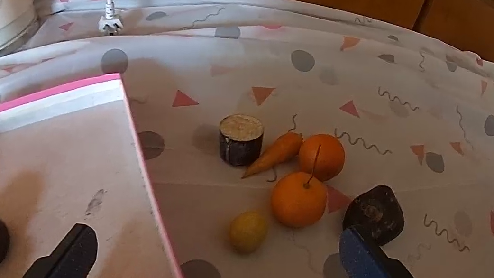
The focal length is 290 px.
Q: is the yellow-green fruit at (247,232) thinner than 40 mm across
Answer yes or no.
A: yes
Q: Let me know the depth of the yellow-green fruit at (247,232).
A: around 7.2 in
